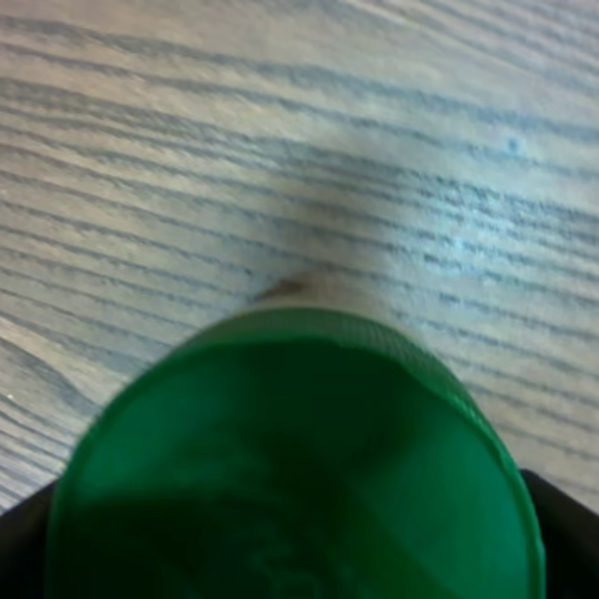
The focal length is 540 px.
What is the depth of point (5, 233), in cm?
15.5
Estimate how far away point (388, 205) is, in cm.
14.8
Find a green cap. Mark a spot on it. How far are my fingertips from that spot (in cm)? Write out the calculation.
Where the fingertips would meet: pixel (306, 495), depth ≈ 9.5 cm
Green cap: pixel (292, 471), depth ≈ 6.6 cm
Forward = object depth - fingertip depth = 6.6 - 9.5 = -2.9 cm
Right of the fingertips ≈ -0.2 cm
Down from the fingertips ≈ -1.4 cm
Distance = sqrt(forward^2 + right^2 + down^2) = sqrt((-2.9)^2 + (-0.2)^2 + (-1.4)^2) = 3.2 cm
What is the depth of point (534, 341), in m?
0.148
